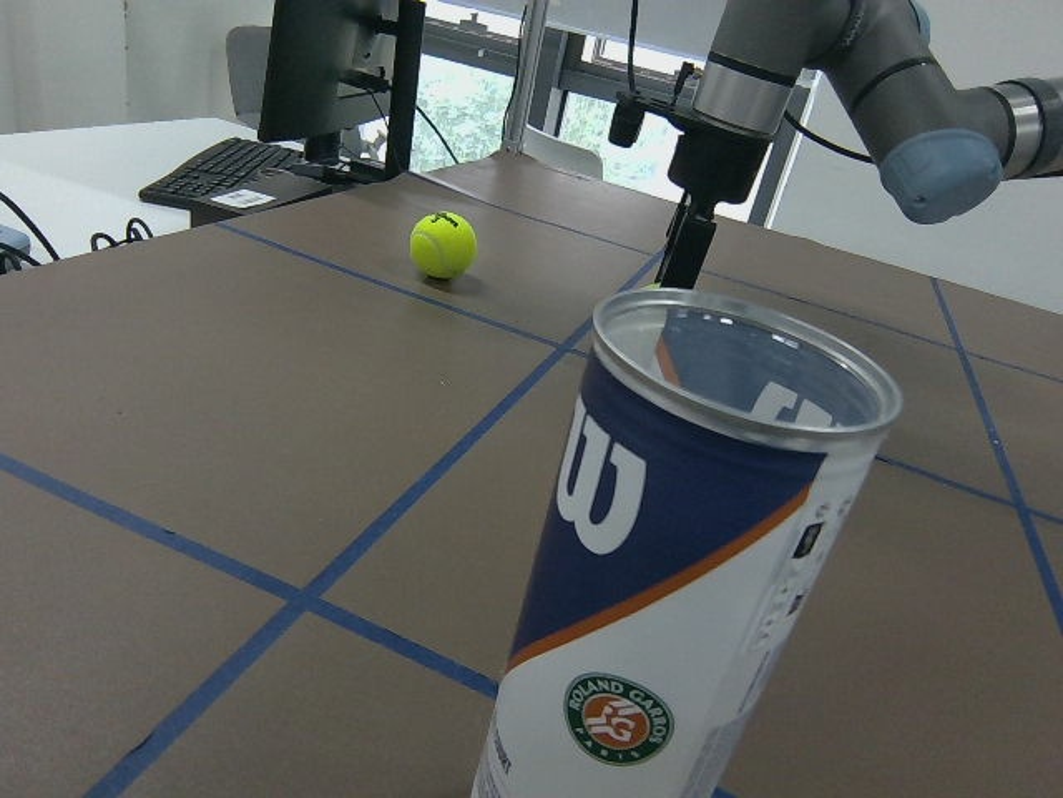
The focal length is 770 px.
width of the yellow-green felt tennis ball located at (x=440, y=240) = 6.5 centimeters
